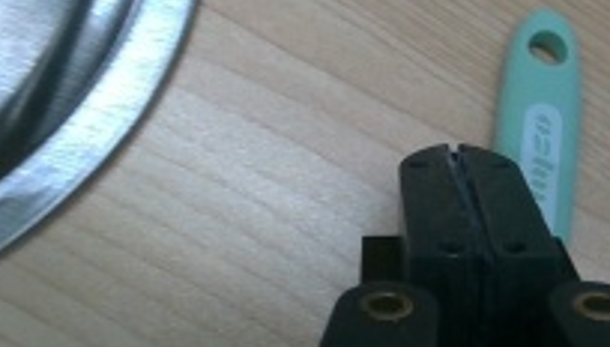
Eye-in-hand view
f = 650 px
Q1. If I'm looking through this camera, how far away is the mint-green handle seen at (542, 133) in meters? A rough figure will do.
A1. Roughly 0.11 m.

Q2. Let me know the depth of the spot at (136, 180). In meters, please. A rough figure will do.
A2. Roughly 0.12 m.

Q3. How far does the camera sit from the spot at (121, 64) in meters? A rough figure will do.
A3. Roughly 0.12 m.

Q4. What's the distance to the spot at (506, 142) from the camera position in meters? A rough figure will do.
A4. Roughly 0.11 m.

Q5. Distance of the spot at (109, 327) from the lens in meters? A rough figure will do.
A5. Roughly 0.11 m.

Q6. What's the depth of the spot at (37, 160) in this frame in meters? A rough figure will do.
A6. Roughly 0.12 m.

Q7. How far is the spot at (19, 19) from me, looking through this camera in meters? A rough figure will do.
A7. Roughly 0.13 m.

